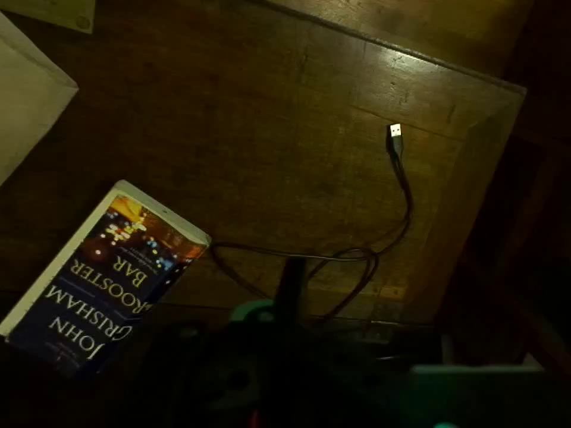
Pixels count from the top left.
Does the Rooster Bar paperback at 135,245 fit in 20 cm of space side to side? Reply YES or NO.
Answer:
YES.
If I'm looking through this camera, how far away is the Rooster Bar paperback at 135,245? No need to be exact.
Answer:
Roughly 44 cm from the viewpoint.
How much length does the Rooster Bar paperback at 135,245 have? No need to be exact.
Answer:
It comes to about 21 cm.
